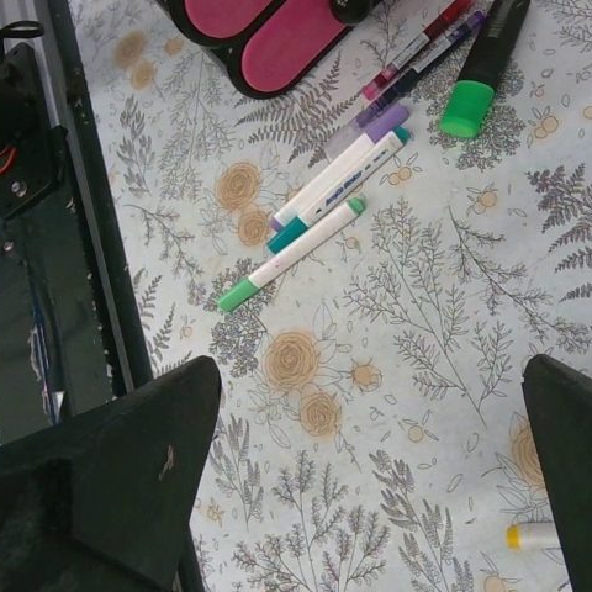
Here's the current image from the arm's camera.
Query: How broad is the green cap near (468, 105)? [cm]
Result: Probably around 2.5 centimeters.
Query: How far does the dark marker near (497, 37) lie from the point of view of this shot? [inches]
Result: 13.5 inches.
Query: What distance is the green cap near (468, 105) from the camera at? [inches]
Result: Roughly 13.2 inches.
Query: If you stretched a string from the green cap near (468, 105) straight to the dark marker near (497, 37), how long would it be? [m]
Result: Best guess: 0.051 meters.
